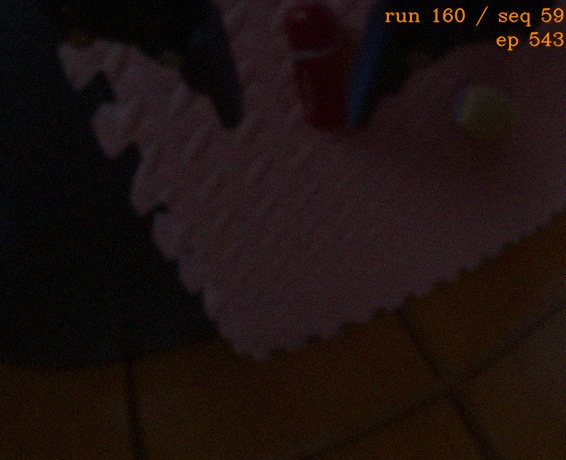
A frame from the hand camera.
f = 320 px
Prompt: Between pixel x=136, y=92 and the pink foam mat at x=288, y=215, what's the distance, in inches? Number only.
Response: 5.5

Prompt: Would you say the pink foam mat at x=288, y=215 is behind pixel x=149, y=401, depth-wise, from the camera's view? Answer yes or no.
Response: No

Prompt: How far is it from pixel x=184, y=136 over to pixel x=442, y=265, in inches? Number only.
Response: 13.3

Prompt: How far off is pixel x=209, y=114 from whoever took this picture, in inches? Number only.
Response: 6.8

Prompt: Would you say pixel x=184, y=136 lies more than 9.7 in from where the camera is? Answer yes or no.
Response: No

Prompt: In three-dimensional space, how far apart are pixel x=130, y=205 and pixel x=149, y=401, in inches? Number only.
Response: 12.0

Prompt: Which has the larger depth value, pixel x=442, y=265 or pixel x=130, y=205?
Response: pixel x=442, y=265

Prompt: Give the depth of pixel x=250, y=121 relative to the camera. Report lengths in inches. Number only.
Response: 7.2

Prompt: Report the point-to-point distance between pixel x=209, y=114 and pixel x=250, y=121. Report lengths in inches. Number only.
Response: 1.0

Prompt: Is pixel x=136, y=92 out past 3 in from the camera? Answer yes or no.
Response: Yes

